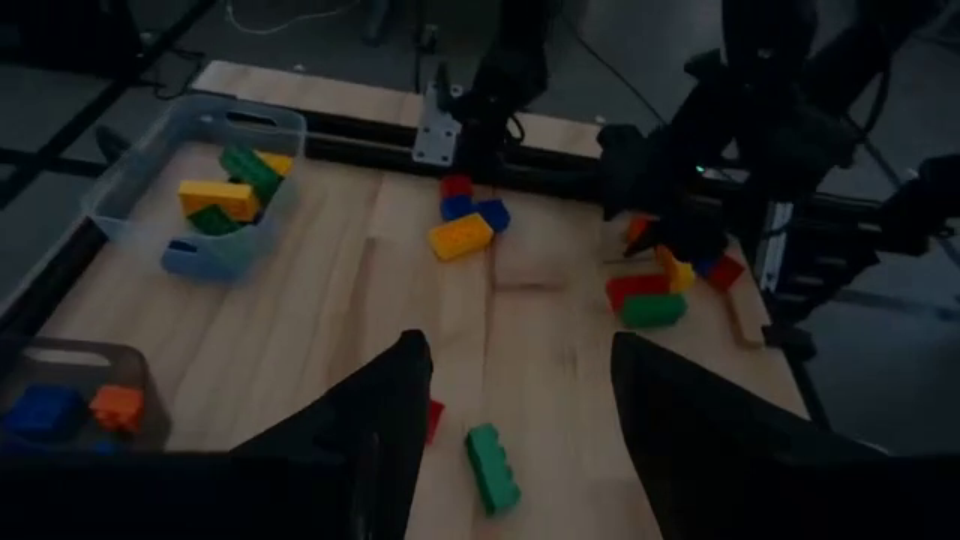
Versus the small red brick seen at 635,285, is the green brick seen at 498,488 closer or farther in camera depth?
Answer: closer
In the photo, does the blue brick seen at 45,417 lie right or left of the small red brick seen at 635,285?
Answer: left
Please state how far the green brick seen at 498,488 has to travel left/right, up/down and forward/back, in directions relative to the camera, to get to the blue brick seen at 45,417. Measure in inches.
Answer: 12.9 inches left, then 2.2 inches up, then 0.6 inches back
